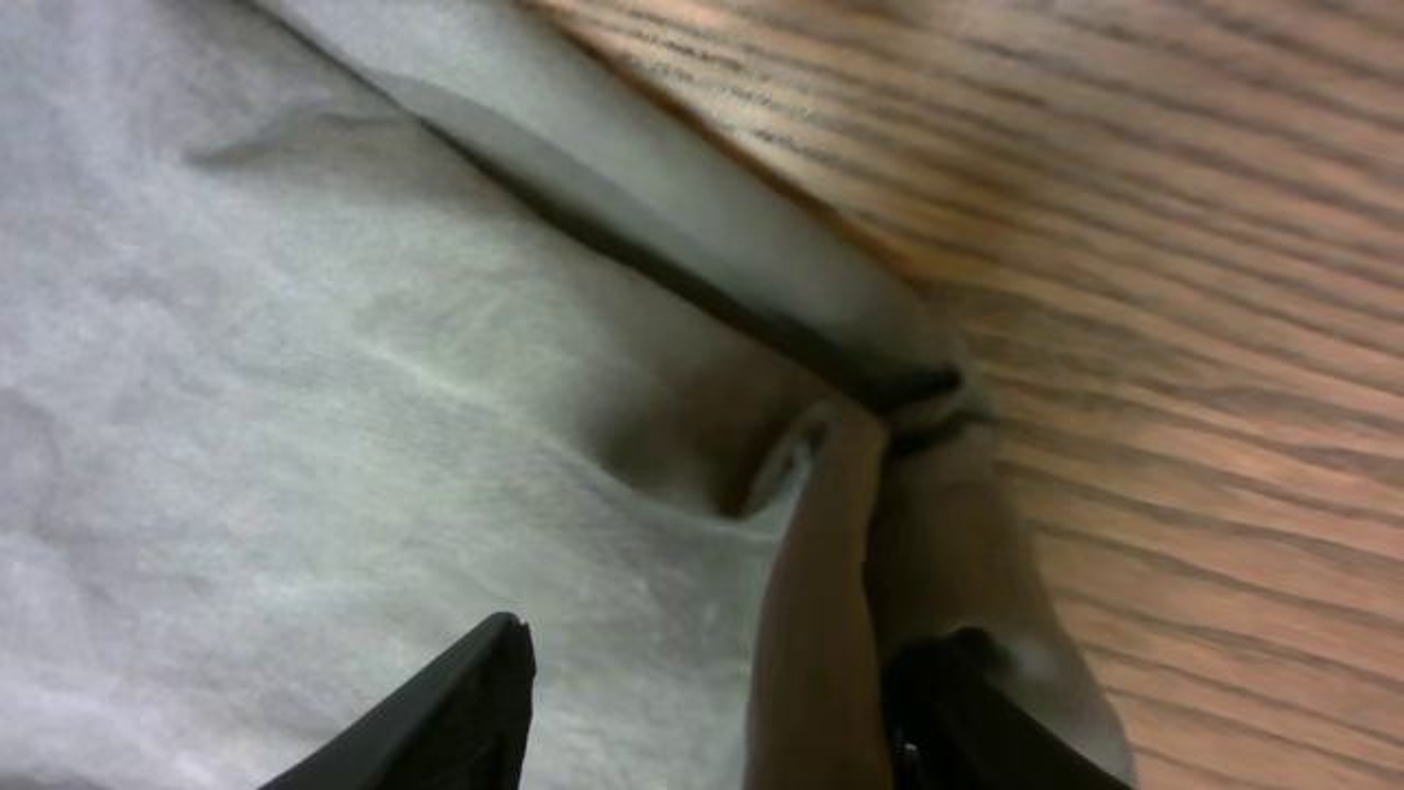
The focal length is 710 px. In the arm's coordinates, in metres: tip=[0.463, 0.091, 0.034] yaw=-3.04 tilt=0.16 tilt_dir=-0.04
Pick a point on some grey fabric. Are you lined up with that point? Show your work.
Grey fabric: pixel (330, 330)
Where the gripper would land: (723, 525)
Gap right in the picture ≈ -0.066 m
Gap up in the picture ≈ 0.032 m
Picture right, in the arm's axes = (cos(yaw), sin(yaw)) = (cos(-3.04), sin(-3.04)) = (-0.995, -0.101)
Picture up, in the arm's axes = (-sin(yaw), cos(yaw)) = (0.101, -0.995)
Move = gap right × picture right + gap up × picture up = -0.066 × (-0.995, -0.101) + 0.032 × (0.101, -0.995) = (0.069, -0.025) m
Target = tip + move = (0.463, 0.091) + (0.069, -0.025) = (0.532, 0.066) m
Distance to move = √(0.069² + (-0.025)²) = 0.073 m
Lined up (within 0.02 m)? 0.073 ≥ 0.02, so no
